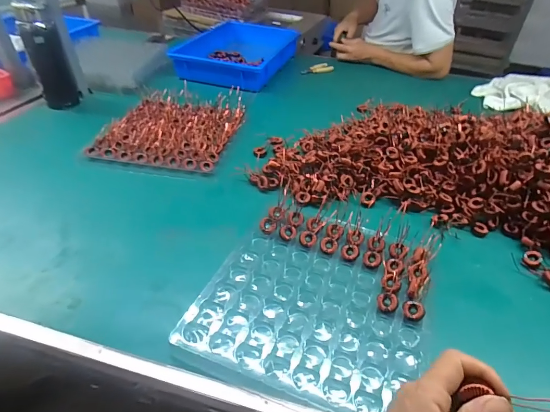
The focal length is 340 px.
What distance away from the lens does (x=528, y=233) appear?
553 mm

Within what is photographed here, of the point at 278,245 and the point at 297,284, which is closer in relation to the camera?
the point at 297,284

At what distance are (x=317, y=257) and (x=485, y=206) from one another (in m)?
0.32

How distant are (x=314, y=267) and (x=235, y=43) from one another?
110.1 cm

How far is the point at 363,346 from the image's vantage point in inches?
15.88

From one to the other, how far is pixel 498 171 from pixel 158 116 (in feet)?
2.37

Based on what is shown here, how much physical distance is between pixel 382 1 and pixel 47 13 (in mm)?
962

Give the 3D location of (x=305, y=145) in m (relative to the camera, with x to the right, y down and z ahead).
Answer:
(0.066, -0.127, 0.720)

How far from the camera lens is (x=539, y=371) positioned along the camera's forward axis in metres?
0.42

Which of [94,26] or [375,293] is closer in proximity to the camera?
[375,293]

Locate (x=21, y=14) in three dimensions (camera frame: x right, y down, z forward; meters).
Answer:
(-0.535, -0.407, 0.768)

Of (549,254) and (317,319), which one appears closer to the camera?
(317,319)

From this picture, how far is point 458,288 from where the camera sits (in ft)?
1.66

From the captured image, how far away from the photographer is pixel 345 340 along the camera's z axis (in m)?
0.41

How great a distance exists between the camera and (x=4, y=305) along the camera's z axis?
18.09 inches

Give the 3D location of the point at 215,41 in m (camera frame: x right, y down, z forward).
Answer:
(-0.214, -0.600, 1.271)

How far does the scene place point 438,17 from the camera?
0.97 meters

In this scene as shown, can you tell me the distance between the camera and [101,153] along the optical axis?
0.72 metres

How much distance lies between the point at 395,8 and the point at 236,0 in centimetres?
66.1

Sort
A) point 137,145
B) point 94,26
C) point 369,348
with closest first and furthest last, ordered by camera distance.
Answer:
point 369,348 → point 137,145 → point 94,26

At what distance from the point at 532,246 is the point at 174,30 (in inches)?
62.72

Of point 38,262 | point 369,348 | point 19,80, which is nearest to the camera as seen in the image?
point 369,348

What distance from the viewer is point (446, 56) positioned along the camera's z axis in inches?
41.15
